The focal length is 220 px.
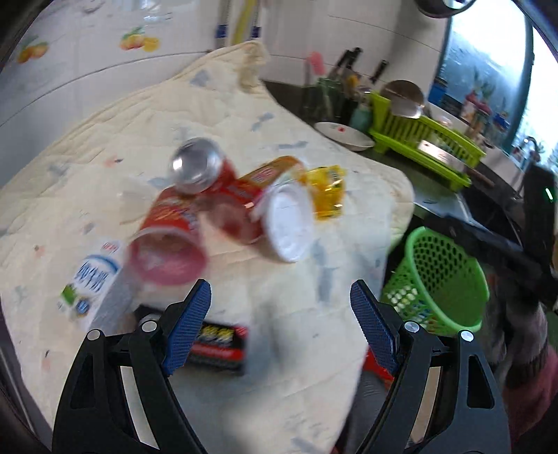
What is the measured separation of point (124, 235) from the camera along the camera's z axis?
241 millimetres

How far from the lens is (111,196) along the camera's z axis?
0.878ft

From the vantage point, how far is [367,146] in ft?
1.880

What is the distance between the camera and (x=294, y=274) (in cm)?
24.7

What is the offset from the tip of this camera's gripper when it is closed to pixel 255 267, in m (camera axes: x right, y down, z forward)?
(-0.028, 0.013, 0.116)

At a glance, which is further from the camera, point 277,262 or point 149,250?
point 277,262

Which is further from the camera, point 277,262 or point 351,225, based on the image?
point 351,225

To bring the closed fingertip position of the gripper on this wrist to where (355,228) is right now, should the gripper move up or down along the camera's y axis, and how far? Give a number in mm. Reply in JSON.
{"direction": "up", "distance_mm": 30}

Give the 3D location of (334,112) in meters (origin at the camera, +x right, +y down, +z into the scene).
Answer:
(0.212, -0.439, 0.737)

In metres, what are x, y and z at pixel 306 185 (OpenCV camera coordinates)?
(0.038, -0.059, 0.314)

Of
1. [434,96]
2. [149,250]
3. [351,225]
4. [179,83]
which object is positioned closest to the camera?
[149,250]

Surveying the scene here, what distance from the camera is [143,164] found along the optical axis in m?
0.318

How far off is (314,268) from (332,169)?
157 mm

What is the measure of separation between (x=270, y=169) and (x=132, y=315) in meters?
0.245

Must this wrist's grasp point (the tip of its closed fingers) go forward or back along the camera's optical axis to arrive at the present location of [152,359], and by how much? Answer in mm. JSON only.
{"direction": "back", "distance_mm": 79}

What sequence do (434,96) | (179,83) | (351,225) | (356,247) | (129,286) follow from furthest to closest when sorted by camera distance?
(434,96) > (179,83) > (351,225) > (356,247) > (129,286)

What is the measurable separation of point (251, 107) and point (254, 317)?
1.606 ft

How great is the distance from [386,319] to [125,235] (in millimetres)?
308

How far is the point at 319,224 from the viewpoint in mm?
313

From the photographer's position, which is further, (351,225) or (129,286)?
(351,225)

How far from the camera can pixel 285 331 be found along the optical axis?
0.195m

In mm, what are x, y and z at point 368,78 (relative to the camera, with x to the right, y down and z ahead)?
(363, -609, 685)

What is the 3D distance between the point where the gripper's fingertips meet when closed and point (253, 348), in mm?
97

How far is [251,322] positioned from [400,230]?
1.276 feet

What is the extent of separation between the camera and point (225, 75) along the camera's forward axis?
14.97 inches

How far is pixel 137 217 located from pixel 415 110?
0.687 m

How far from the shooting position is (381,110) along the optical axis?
516mm
